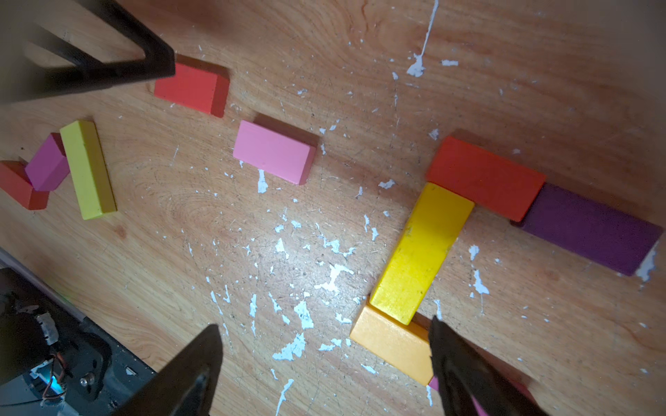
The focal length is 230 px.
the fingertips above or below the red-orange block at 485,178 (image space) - below
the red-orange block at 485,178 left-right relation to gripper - right
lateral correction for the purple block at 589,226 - right 15 cm
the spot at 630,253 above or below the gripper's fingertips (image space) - above
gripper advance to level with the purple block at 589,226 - 5 cm
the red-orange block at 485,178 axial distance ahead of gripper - 7 cm
